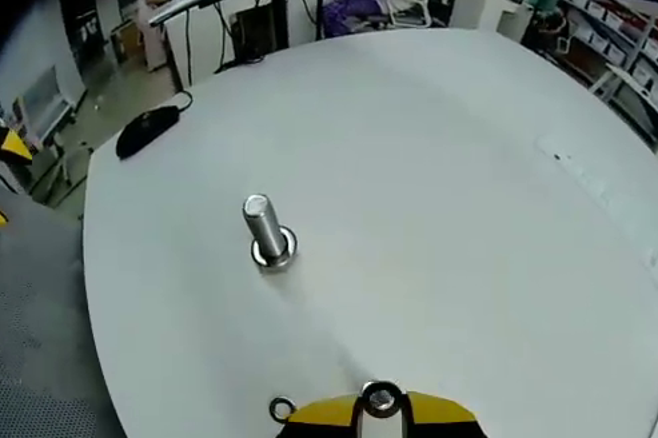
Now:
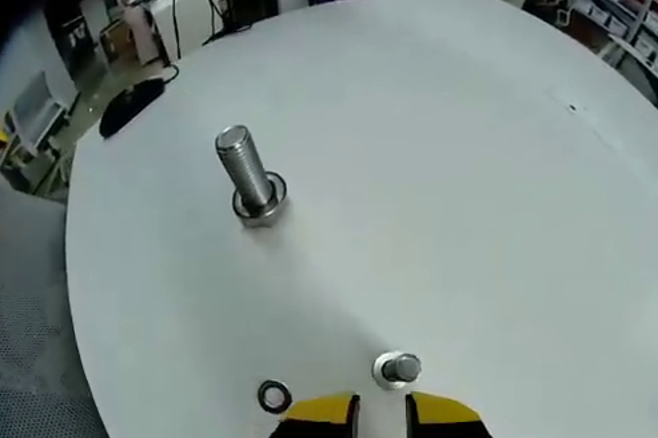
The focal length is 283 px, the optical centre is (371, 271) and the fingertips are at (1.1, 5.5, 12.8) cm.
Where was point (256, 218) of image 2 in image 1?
[272, 266]
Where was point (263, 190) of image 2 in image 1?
[278, 244]
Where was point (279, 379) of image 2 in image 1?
[287, 397]
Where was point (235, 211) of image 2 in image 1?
[252, 257]
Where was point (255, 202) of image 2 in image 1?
[271, 253]
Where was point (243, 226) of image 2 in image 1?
[259, 271]
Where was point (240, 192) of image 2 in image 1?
[258, 243]
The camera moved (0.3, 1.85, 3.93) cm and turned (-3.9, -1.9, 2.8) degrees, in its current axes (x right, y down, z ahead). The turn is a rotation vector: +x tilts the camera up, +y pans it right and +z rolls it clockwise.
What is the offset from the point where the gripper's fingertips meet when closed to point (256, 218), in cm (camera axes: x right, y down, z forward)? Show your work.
Same point in image 1: (272, 266)
Lens distortion: too large to triangulate
Estimated depth ≈ 15.9 cm
Right of the camera ≈ -6.9 cm
Down from the camera ≈ -3.2 cm
From the fingertips = (right, down, depth) - fingertips = (-6.9, -3.2, 15.9) - (1.1, 5.5, 12.8) = (-8.0, -8.7, 3.1) cm
Between the fingers? no
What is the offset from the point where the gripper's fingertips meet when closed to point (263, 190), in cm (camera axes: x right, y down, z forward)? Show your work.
Same point in image 1: (278, 244)
Lens distortion: too large to triangulate
Estimated depth ≈ 14.9 cm
Right of the camera ≈ -6.2 cm
Down from the camera ≈ -4.6 cm
From the fingertips = (right, down, depth) - fingertips = (-6.2, -4.6, 14.9) - (1.1, 5.5, 12.8) = (-7.3, -10.1, 2.1) cm
Between the fingers? no
